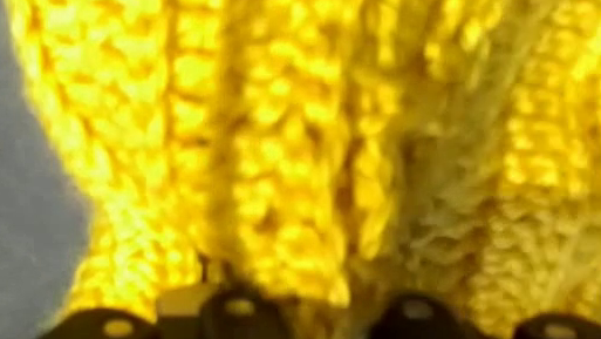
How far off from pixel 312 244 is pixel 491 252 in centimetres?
3.6

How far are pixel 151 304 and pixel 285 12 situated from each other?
2.02 inches

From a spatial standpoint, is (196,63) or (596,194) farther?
(596,194)

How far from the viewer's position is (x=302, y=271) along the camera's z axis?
133 millimetres

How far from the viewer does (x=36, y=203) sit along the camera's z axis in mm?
230

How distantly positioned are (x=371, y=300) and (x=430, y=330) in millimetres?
11

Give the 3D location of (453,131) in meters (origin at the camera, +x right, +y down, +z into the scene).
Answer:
(0.024, -0.006, 0.145)

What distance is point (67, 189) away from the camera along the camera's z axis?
0.228m

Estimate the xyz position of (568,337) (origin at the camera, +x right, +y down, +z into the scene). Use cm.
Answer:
(3.6, 2.3, 12.8)

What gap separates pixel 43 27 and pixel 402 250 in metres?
0.068

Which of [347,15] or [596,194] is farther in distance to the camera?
[596,194]

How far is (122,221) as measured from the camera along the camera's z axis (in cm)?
14.1

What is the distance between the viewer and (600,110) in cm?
15.5

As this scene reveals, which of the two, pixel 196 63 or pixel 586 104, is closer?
pixel 196 63

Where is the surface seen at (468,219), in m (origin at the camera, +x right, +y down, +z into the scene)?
(0.027, 0.009, 0.152)

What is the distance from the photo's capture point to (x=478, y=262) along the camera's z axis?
0.153 m

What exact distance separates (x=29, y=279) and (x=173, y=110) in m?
0.125

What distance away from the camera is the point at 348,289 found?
0.135 metres

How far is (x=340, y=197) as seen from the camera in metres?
0.136

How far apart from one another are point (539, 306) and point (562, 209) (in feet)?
0.055

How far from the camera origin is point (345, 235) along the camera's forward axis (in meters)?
0.135
